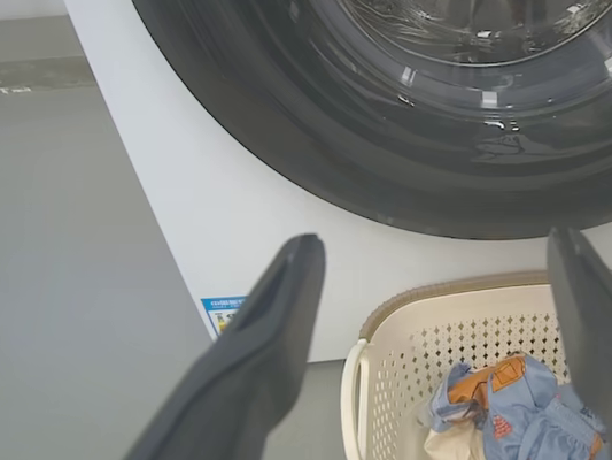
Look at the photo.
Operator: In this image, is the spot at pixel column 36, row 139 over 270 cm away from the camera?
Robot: No
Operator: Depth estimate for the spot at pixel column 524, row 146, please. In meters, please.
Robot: The depth is 0.391 m.
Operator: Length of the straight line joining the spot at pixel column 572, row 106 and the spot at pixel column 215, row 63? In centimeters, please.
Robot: Roughly 25.4 cm.
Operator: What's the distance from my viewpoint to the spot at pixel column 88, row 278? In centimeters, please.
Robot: I'd say 82.6 cm.
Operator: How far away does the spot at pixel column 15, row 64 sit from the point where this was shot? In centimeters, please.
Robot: Estimated at 127.0 cm.
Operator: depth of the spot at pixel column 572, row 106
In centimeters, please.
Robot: Depth: 38.8 cm.
